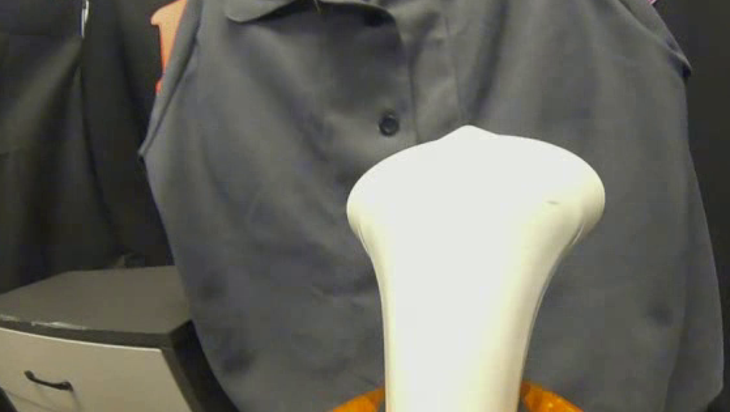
please estimate depth for point (395, 97)
Measure in centimetres. Roughly is fine.
=> Approximately 30 centimetres.
Point (306, 319) vs point (448, 400): how much deeper into the scene is the first? Measure in centimetres. Roughly is fine.
=> Around 22 centimetres deeper.
What is the distance between the camera and point (632, 199)? Measure in centimetres. Roughly is fine.
=> Around 24 centimetres.
What's the range from the camera to point (674, 136)? Measure in centimetres. Roughly is fine.
=> 22 centimetres or so.
Range to point (200, 378)? Measure in centimetres. Roughly is fine.
=> Depth: 36 centimetres.
camera to point (190, 191) distance pls
Measure in centimetres. Roughly is fine.
=> Somewhere near 33 centimetres.
